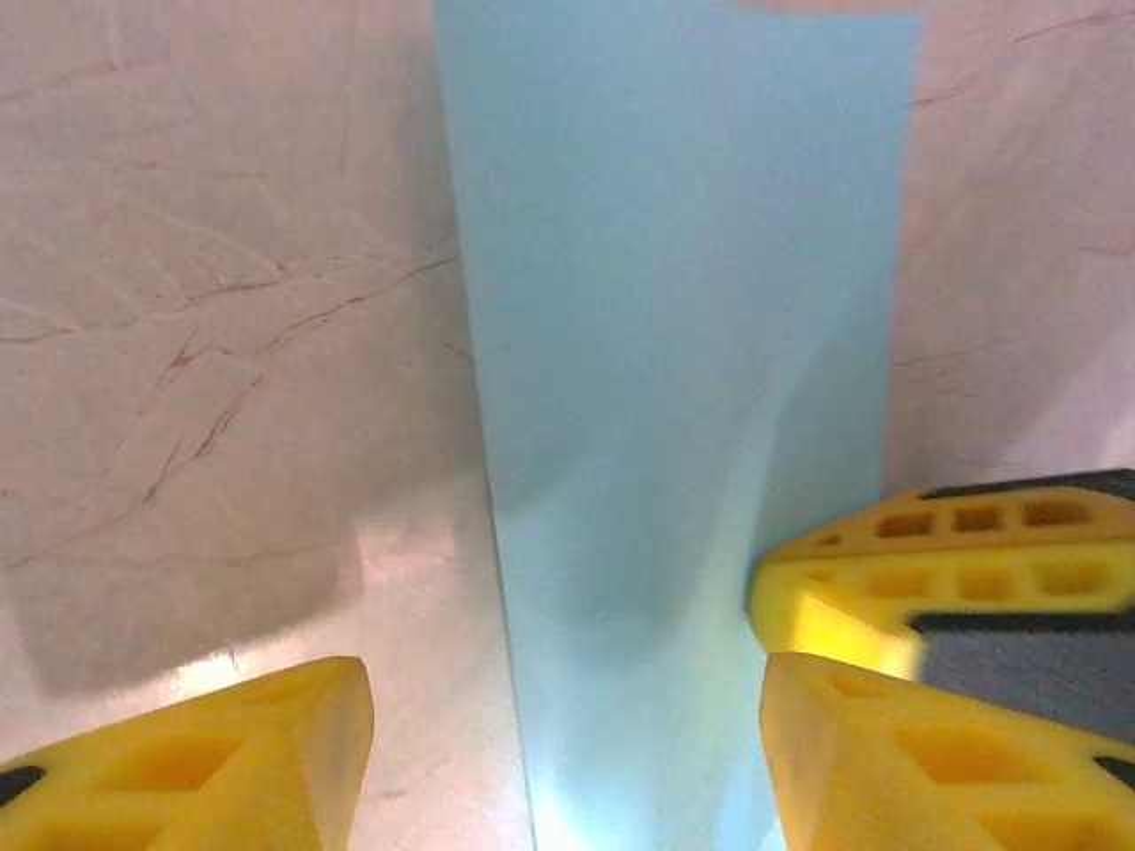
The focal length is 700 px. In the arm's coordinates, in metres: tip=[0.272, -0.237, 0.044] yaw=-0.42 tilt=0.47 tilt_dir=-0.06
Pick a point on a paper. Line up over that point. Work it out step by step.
Paper: pixel (680, 167)
Going straight down, the gripper lands at: (493, 597)
Offset right in the picture: about 0.031 m
Offset up in the picture: about 0.068 m
Picture right, in the arm's axes = (cos(yaw), sin(yaw)) = (cos(-0.42), sin(-0.42)) = (0.913, -0.408)
Picture up, in the arm's axes = (-sin(yaw), cos(yaw)) = (0.408, 0.913)
Move = offset right * picture right + offset up * picture up = 0.031 * (0.913, -0.408) + 0.068 * (0.408, 0.913) = (0.056, 0.049) m
Target = tip + move = (0.272, -0.237) + (0.056, 0.049) = (0.328, -0.188) m
Distance to move = sqrt(0.056^2 + 0.049^2) = 0.074 m
Lined up already (within 0.02 m)? 0.074 >= 0.02, so no
